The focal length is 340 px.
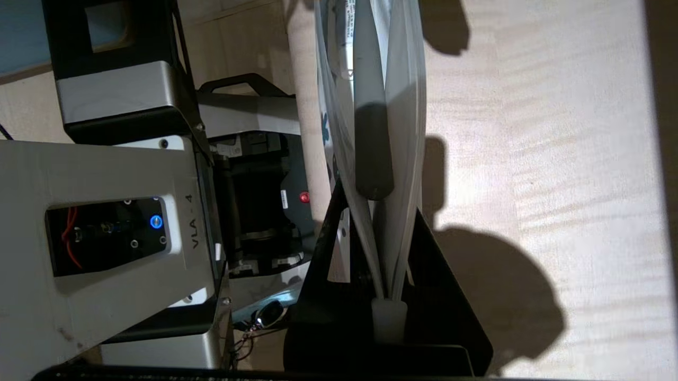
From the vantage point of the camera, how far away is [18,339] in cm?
18.5

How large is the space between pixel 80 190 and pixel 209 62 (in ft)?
2.997

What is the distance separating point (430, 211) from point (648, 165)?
121mm

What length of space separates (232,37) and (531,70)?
1.009 meters

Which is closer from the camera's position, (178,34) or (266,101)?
(178,34)

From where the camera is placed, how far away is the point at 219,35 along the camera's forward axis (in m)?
1.025

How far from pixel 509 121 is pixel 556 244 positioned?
7.7 cm

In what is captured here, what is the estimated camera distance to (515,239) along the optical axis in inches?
7.96

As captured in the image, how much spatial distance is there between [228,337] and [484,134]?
37.5cm

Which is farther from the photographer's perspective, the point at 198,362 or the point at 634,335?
the point at 198,362

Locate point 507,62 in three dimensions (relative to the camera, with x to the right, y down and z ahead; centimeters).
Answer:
(9.6, -7.6, 19.8)

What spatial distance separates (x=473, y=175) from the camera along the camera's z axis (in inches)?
8.05

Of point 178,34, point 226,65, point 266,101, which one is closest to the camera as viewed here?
point 178,34

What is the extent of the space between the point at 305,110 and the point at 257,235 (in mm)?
626

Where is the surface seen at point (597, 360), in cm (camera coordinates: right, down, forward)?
(14.8, 9.8, 19.8)

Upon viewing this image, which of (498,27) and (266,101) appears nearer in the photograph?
(498,27)

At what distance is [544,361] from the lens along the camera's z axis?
0.665 feet

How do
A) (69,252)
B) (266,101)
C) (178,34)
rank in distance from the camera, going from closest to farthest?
(69,252), (178,34), (266,101)

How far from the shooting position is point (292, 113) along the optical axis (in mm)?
742

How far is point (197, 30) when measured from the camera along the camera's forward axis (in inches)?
40.97

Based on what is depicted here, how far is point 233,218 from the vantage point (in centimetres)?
50.2

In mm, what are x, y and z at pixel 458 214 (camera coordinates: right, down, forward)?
(70, 13, 207)

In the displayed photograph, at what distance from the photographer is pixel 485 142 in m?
0.202
